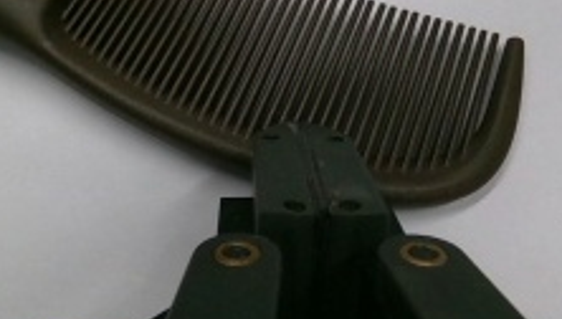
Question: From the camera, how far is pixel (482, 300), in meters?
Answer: 0.06 m from the camera.

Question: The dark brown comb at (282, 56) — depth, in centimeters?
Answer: Maybe 12 cm.

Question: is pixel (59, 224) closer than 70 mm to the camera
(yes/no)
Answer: No

